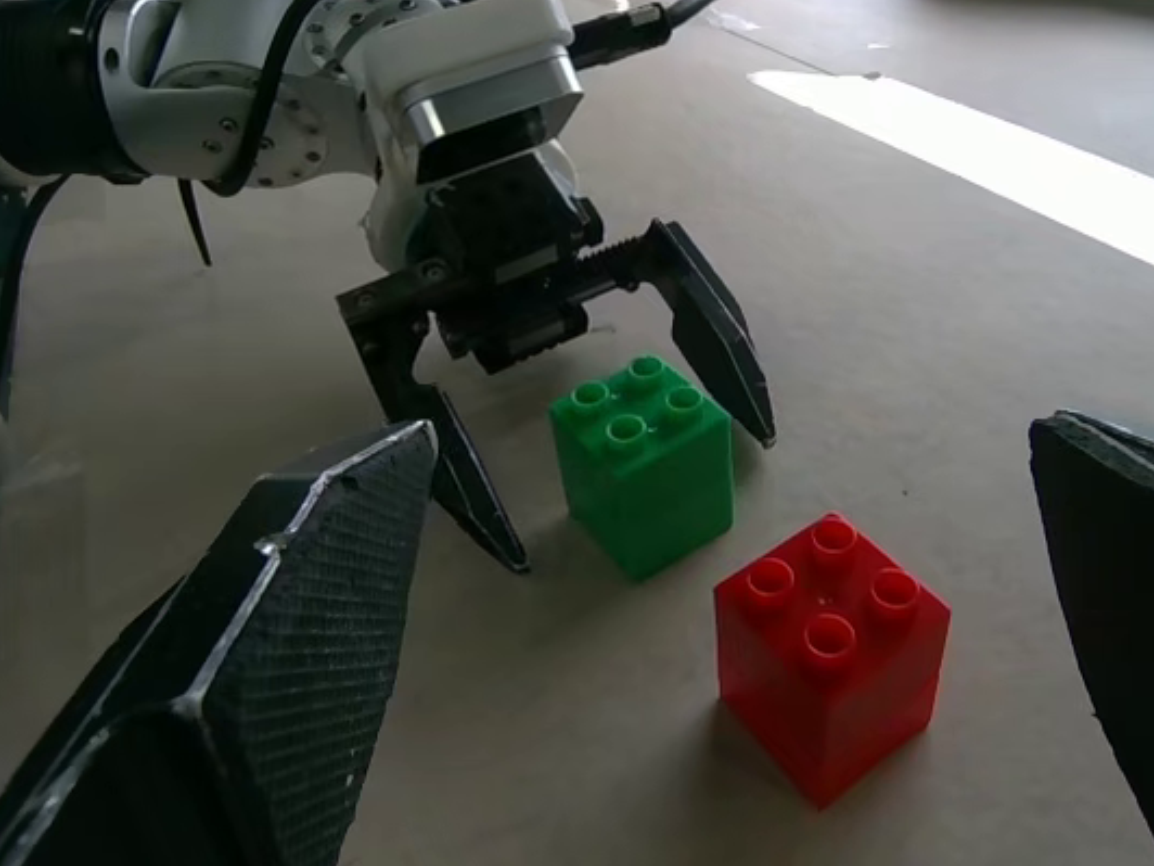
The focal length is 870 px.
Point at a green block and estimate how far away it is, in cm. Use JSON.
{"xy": [643, 446], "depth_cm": 19.0}
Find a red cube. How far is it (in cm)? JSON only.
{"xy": [831, 637], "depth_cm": 14.7}
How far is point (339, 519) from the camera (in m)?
0.08
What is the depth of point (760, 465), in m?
0.23
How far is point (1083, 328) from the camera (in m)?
0.26
